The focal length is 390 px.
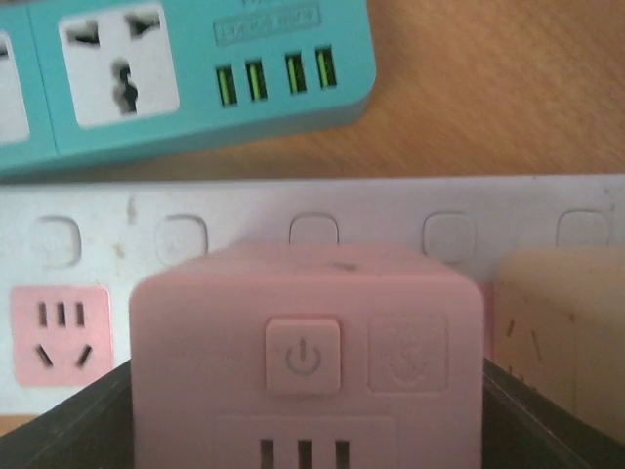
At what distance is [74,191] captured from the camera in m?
0.122

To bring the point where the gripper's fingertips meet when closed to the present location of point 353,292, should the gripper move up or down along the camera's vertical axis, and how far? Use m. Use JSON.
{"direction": "up", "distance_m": 0.024}

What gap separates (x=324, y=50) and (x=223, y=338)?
0.093 metres

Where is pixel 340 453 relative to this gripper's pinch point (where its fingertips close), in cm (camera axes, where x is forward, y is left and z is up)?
(-3.2, -0.4, -0.3)

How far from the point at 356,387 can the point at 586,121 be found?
0.471 ft

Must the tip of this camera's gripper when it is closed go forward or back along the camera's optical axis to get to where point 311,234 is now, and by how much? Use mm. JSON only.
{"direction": "forward", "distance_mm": 25}

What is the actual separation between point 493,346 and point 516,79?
9.9 cm

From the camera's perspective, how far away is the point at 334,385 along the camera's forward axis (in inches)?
2.44

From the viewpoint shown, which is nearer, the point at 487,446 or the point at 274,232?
the point at 487,446

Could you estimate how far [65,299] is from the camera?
0.407 ft

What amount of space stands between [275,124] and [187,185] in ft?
0.113

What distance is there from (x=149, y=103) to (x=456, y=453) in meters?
0.120

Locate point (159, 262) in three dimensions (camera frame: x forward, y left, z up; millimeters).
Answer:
(122, 48, -10)

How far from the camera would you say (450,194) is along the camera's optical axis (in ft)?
0.389

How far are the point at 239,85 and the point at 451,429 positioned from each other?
0.105m

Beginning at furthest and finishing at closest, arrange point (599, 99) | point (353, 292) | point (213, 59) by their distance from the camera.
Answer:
point (599, 99), point (213, 59), point (353, 292)

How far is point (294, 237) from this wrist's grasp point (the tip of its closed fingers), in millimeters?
41

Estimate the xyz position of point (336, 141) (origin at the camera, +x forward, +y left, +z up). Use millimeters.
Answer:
(147, -10, 35)

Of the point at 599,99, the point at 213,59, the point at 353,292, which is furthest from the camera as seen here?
the point at 599,99

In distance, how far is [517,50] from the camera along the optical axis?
143mm

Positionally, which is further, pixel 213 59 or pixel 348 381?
pixel 213 59

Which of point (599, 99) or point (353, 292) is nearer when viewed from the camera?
point (353, 292)

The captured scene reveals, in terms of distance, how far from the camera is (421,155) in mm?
147

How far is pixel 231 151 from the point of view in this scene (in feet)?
0.487

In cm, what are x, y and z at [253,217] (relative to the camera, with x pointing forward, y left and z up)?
(12.1, 1.8, 0.4)

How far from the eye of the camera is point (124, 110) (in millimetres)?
120

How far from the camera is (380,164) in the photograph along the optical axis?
14.7 cm
